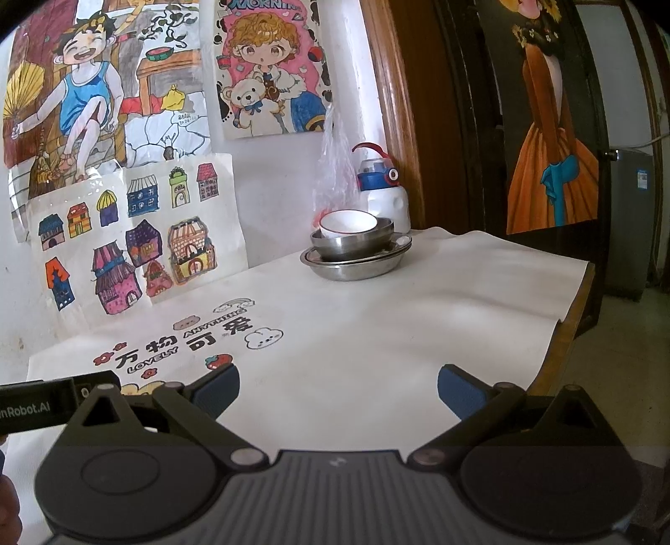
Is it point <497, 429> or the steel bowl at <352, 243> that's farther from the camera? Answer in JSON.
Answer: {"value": "steel bowl at <352, 243>"}
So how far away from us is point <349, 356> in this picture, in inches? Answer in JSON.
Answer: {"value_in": 10}
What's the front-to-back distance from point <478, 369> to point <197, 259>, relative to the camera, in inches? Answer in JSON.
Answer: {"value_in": 11}
